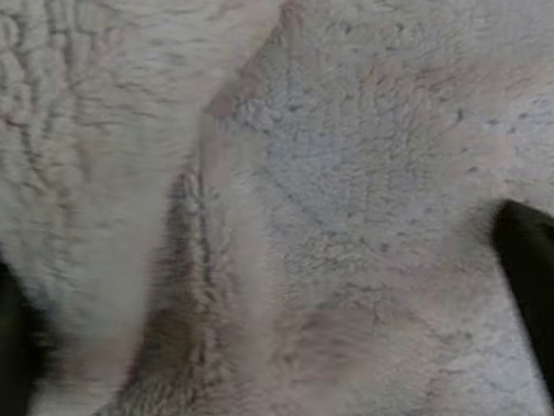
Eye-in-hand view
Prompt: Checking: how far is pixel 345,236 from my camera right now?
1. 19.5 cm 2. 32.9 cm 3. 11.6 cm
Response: 3

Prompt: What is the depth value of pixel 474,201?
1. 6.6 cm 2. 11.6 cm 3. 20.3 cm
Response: 2

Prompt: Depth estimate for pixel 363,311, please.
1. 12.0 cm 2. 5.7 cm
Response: 1

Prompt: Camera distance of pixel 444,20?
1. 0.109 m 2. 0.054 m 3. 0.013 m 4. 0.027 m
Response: 1

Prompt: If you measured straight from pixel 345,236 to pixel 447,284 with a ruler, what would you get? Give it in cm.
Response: 2.0 cm

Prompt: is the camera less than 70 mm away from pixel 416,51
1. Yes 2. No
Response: 2

